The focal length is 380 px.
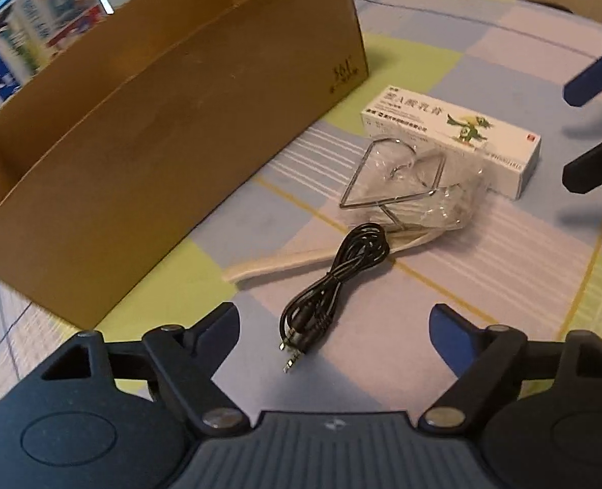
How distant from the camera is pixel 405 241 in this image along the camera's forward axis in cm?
20.7

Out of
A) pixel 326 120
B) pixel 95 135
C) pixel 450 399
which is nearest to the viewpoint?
pixel 450 399

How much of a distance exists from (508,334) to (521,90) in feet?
0.85

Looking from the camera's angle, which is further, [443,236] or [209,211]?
[209,211]

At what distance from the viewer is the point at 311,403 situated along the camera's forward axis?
7.46 inches

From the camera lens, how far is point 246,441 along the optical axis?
0.186 feet

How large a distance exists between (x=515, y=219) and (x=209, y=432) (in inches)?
8.35

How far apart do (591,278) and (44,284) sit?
33.9 cm

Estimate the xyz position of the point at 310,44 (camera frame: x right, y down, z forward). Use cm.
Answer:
(0.5, -14.8, 25.5)

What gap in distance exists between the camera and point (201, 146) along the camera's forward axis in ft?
0.80

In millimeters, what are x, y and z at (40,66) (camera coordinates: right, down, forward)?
(-417, -264, 442)

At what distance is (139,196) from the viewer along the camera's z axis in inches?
9.17

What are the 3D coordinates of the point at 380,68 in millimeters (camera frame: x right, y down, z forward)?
(73, -165, 325)

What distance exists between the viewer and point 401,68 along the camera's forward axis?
316mm

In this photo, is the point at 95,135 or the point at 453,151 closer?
the point at 95,135

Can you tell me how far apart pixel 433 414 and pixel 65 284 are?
24.7cm

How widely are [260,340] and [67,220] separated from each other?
0.457ft

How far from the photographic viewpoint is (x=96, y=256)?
0.760 ft

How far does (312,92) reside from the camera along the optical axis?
286mm

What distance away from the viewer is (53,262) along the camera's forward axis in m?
0.21

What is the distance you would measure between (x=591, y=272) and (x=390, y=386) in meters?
0.13

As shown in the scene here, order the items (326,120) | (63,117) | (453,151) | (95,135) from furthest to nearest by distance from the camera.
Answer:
(63,117)
(326,120)
(453,151)
(95,135)

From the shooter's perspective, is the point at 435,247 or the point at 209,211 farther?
the point at 209,211
